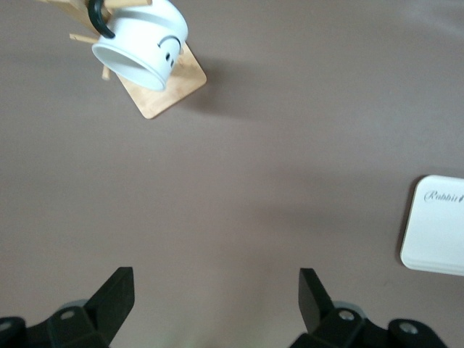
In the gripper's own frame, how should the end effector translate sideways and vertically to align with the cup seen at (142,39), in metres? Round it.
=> left 0.10, up 0.21
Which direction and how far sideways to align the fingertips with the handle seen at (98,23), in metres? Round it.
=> left 0.14
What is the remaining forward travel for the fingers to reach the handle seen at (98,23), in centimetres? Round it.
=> 16
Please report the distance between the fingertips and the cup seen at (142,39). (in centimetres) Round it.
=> 29
